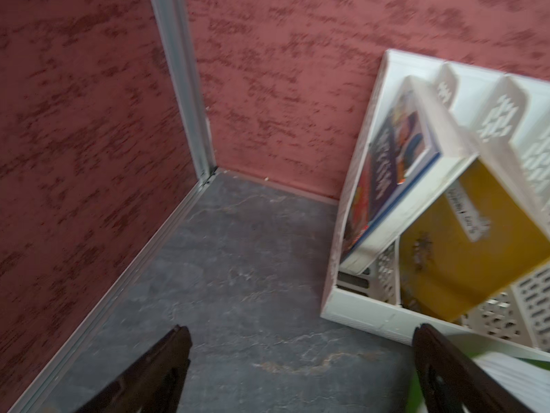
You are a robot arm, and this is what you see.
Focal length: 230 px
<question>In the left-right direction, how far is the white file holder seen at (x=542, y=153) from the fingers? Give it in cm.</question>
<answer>33.5 centimeters to the right</answer>
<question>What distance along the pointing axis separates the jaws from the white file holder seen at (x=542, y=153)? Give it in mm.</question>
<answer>roughly 254 millimeters</answer>
